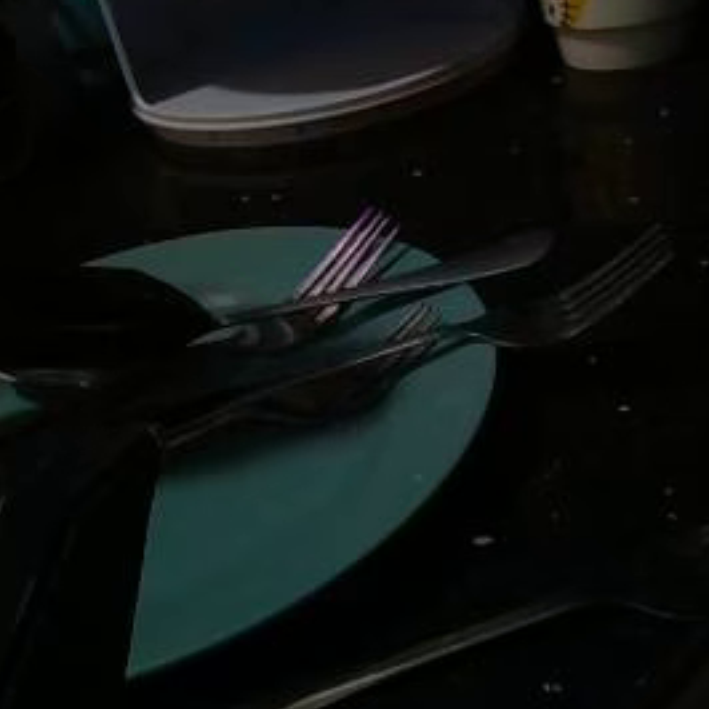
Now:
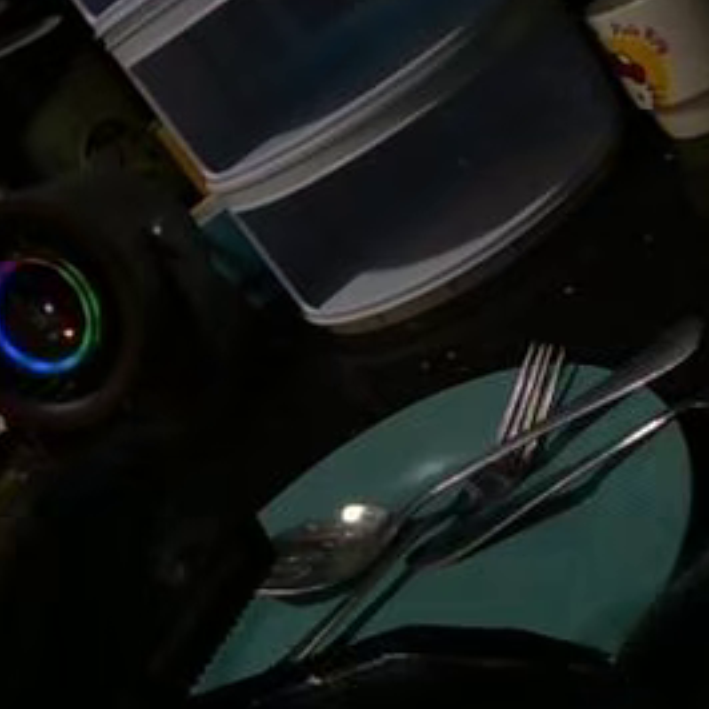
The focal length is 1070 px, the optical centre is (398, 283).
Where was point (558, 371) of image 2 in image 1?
[386, 245]
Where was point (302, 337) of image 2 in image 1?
[124, 130]
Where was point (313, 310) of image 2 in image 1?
[144, 105]
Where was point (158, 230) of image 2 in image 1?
out of view
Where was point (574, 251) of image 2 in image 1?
[432, 139]
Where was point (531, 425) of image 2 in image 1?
[339, 289]
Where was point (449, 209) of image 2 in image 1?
[321, 51]
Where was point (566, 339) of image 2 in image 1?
[403, 217]
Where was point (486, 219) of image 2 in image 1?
[355, 76]
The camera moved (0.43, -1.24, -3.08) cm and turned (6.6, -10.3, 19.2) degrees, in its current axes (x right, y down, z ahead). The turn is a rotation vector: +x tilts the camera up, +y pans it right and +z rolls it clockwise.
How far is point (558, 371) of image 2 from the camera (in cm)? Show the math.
Match in image 1: (386, 245)
Lens distortion: small
With the camera's turn undone = (386, 245) rotated by (-6.6, 10.3, -19.2) degrees = (586, 341)
Disparity in y = 341 - 371 = -30 px
Pixels from centre = 341 - 283 = 58 px
Depth = (focal length * move down - pixels from centre * move ahead) / disparity = (1070 * (-1.24) - 58 * (-3.08)) / (-30) = (-1326.8 - (-178.64)) / (-30) = -1148.16 / (-30) = 38.3 cm
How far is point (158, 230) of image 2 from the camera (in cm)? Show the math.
Match in image 1: out of view, so can't triangulate
Estimated depth: about 62.6 cm
